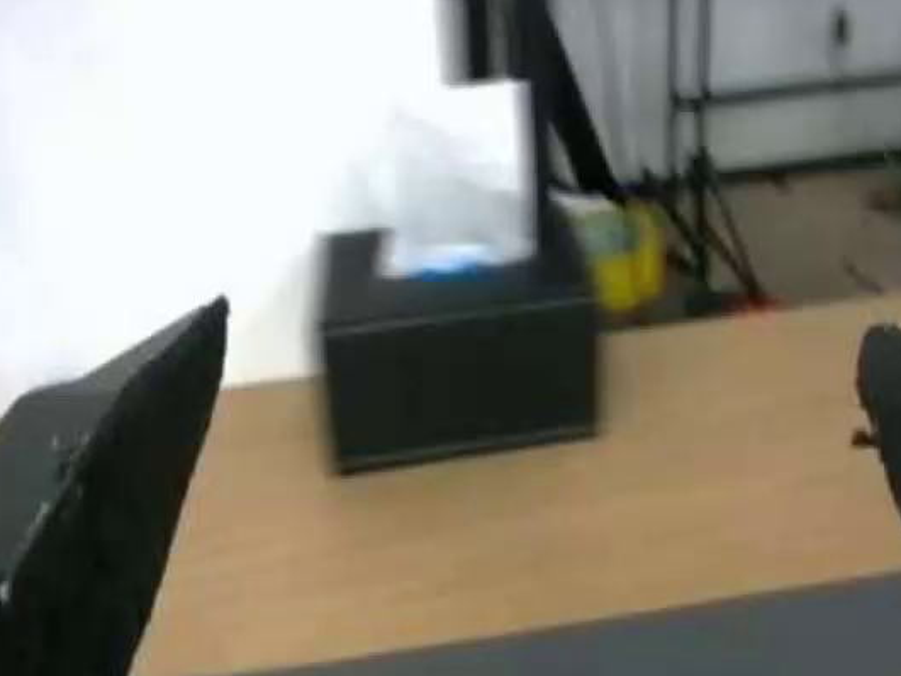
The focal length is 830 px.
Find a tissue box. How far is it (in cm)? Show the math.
Location: (479, 360)
Opposite edges: (321, 356), (597, 321)
Size in pixels = sqrt((597 - 321)^2 + (356 - 321)^2) = 278 px
Real size ≈ 19.2 cm
Distance = focal length * real size / size in pixels = 830 * 19.2 / 278 = 57.3 cm
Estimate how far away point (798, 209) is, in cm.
277.8
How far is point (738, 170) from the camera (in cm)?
316.5
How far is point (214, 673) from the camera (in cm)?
47.1
